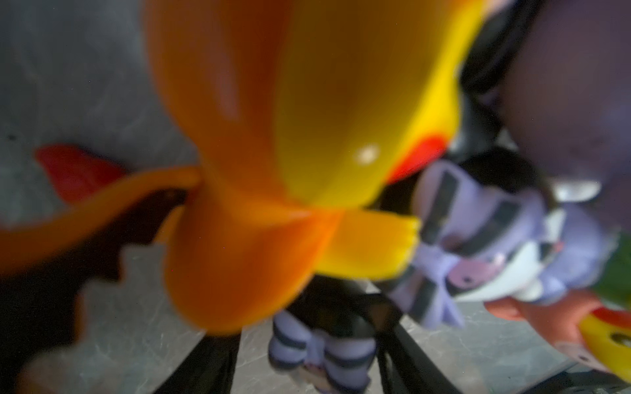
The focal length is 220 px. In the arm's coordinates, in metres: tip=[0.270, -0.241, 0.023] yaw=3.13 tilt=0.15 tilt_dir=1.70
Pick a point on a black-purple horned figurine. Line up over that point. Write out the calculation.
Black-purple horned figurine: at (320, 351)
Going straight down, the gripper lands at: (308, 297)
Error right in the image ≈ 0.003 m
Error up in the image ≈ 0.023 m (measured parallel to the ground, though from here the point appears below the landing spot)
Image right, in the arm's axes = (cos(yaw), sin(yaw)) = (cos(3.13), sin(3.13)) = (-1.000, 0.012)
Image up, in the arm's axes = (-sin(yaw), cos(yaw)) = (-0.012, -1.000)
Move = error right · image right + error up · image up = 0.003 · (-1.000, 0.012) + 0.023 · (-0.012, -1.000) = (-0.003, -0.023) m
Target = tip + move = (0.270, -0.241) + (-0.003, -0.023) = (0.267, -0.264) m
Distance to move = √((-0.003)² + (-0.023)²) = 0.023 m
Lined up to begin with (within 0.02 m)? 0.023 ≥ 0.02, so no
